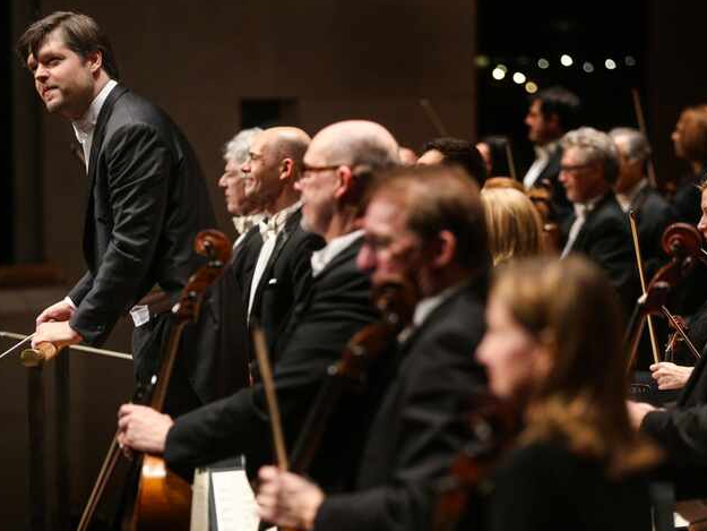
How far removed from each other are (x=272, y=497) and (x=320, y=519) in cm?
22

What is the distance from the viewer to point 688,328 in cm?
876

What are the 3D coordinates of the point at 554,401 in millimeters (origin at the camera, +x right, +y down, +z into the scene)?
(276, 186, 4301)

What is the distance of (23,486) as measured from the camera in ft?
47.6

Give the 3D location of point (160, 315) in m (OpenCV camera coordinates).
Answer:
(-0.50, 0.13, 8.15)

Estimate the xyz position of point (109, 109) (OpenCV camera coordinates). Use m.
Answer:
(-0.63, -0.41, 8.15)

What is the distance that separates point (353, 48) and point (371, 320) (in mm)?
10102

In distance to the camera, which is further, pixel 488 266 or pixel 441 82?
pixel 441 82

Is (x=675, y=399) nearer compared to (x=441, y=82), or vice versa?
(x=675, y=399)

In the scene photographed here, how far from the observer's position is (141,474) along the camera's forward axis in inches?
295

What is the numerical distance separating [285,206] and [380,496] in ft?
17.2

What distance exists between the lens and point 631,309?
39.0 feet

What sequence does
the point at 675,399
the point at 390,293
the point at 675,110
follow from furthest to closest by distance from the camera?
the point at 675,110, the point at 675,399, the point at 390,293

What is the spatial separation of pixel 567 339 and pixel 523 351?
0.07m

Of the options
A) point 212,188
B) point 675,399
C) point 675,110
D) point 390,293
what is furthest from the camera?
point 675,110

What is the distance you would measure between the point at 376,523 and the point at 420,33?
38.0 ft

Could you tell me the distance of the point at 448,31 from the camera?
16.4 meters

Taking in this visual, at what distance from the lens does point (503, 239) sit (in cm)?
809

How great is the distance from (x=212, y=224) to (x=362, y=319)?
2451 millimetres

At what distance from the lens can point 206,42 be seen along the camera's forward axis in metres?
15.2

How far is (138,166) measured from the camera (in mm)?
7937

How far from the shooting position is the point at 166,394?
825cm

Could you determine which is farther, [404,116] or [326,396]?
[404,116]
